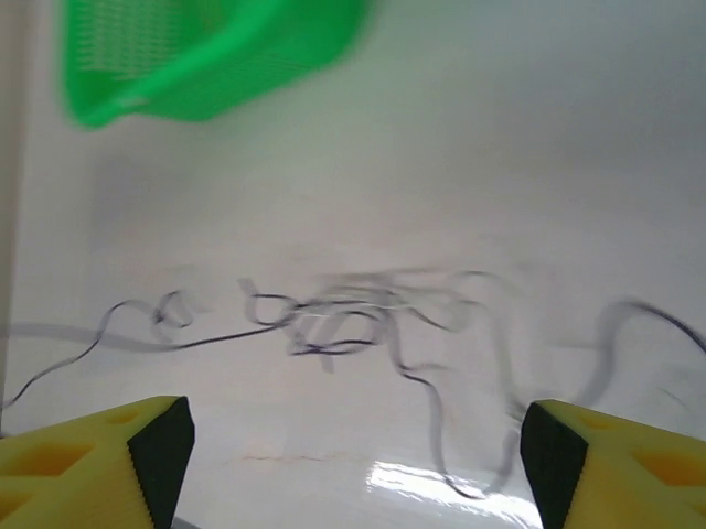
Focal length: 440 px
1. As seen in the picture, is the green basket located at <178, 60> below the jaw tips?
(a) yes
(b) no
b
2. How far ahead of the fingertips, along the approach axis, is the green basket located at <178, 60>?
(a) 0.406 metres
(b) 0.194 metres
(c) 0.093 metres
b
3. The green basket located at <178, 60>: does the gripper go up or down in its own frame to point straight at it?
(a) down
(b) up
b
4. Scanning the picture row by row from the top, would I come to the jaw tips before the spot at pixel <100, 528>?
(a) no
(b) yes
b
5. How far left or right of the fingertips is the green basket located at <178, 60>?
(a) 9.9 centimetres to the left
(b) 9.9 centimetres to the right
a
